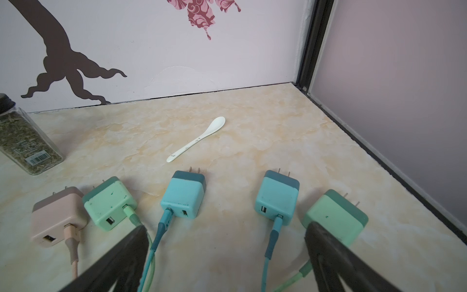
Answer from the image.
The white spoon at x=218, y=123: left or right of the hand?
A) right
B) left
B)
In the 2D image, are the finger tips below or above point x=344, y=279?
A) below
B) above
B)
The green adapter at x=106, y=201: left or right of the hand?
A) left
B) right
A)
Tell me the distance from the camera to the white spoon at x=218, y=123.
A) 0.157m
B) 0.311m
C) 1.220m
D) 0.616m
B)
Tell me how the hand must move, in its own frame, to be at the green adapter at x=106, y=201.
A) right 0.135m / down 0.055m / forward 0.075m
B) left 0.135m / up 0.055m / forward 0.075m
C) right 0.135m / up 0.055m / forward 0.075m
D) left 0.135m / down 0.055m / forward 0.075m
D)
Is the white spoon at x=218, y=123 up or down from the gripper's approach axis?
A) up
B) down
B)
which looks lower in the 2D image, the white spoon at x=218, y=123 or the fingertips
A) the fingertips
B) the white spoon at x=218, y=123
A)
